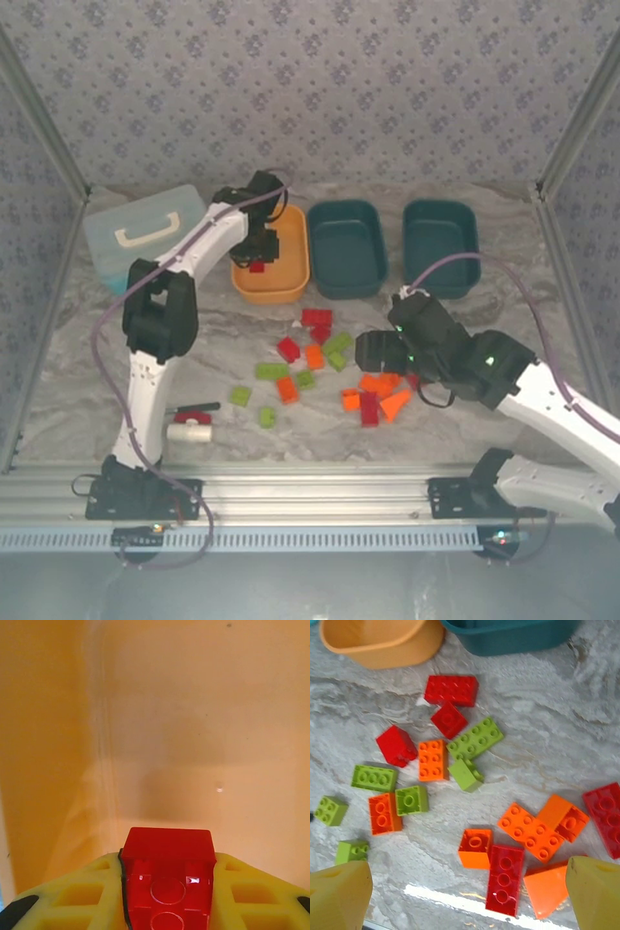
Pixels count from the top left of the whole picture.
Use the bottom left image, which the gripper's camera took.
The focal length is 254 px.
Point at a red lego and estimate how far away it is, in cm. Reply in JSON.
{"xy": [168, 877], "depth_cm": 7.6}
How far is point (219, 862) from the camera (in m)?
0.080
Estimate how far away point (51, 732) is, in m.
0.105
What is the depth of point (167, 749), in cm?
13.3
